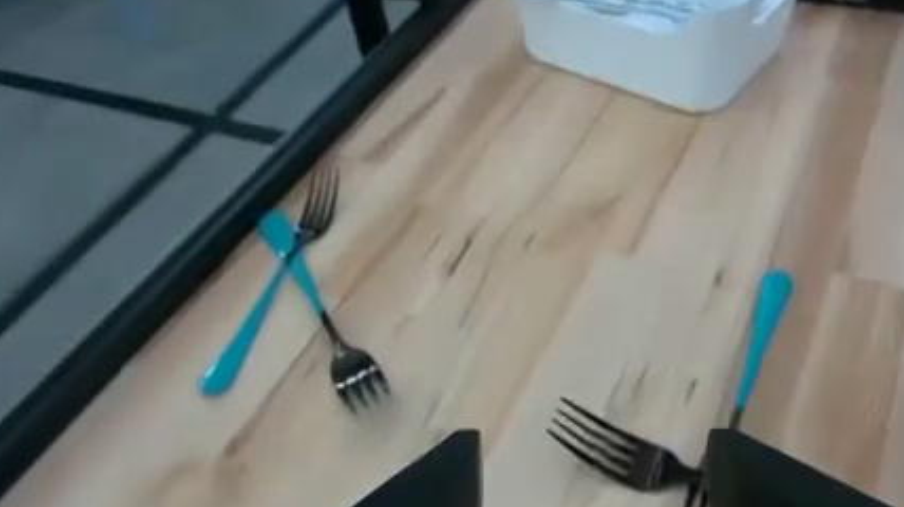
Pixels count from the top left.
Input: Straight-line distance, gripper fingertips to the fork seen at (322, 199) (centimetres)?
Output: 41.3
